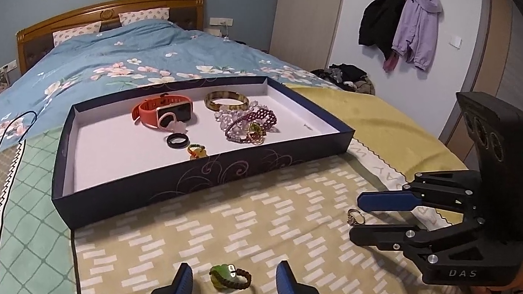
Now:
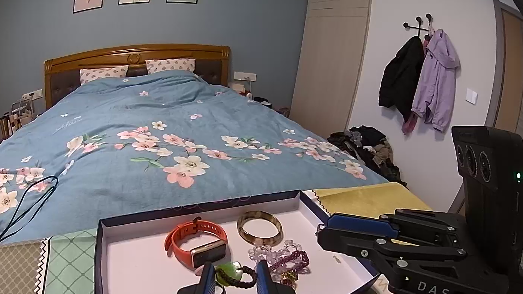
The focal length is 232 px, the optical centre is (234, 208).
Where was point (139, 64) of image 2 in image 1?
[112, 19]
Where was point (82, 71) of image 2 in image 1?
[55, 33]
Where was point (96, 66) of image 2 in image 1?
[69, 27]
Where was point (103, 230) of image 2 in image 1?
[76, 114]
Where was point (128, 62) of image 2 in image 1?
[101, 18]
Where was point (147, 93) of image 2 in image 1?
[121, 43]
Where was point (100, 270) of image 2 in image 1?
[68, 137]
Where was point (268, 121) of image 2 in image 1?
[245, 54]
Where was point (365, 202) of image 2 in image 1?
[339, 99]
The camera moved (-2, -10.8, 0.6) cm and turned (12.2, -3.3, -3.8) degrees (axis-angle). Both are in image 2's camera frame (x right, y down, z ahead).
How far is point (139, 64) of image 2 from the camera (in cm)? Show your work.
In image 1: (112, 19)
Lens distortion: too large to triangulate
Depth ≈ 162.4 cm
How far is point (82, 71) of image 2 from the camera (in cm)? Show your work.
In image 1: (55, 33)
Lens distortion: too large to triangulate
Depth ≈ 140.1 cm
